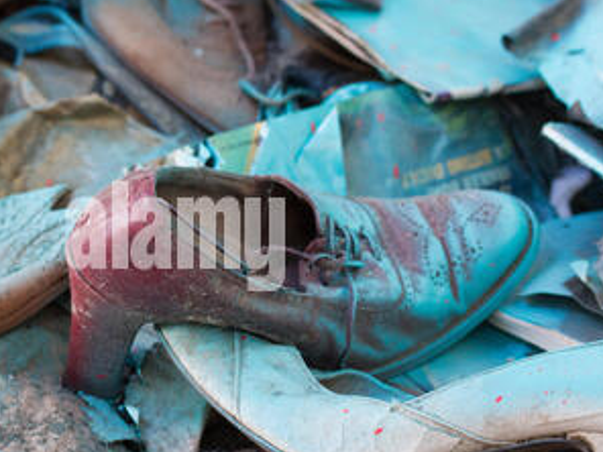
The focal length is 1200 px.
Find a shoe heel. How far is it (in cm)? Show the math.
Position in the image: (98, 343)
Edge pixels: (88, 286), (102, 398)
Size in the image = √((102 - 88)² + (398 - 286)²) = 113 px
Real size ≈ 5.7 cm
Distance = focal length × real size / size in the image = 1200 × 5.7 / 113 = 60.5 cm
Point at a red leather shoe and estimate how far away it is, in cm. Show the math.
Position in the image: (286, 267)
Edge pixels: (70, 271), (530, 263)
Size in the image = √((530 - 70)² + (271 - 263)²) = 460 px
Real size ≈ 23.9 cm
Distance = focal length × real size / size in the image = 1200 × 23.9 / 460 = 62.3 cm
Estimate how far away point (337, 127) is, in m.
0.735
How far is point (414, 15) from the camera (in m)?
0.793
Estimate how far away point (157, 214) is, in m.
0.563
